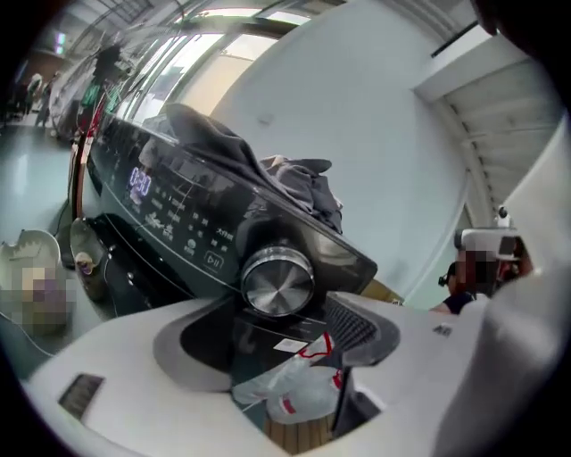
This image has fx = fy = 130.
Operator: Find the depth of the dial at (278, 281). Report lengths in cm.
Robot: Depth: 10.2 cm.
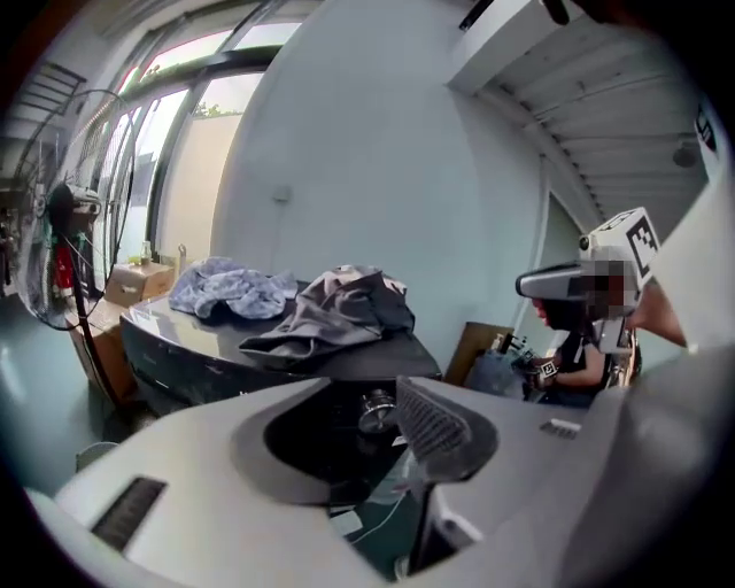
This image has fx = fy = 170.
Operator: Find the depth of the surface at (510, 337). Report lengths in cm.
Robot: Depth: 113.3 cm.
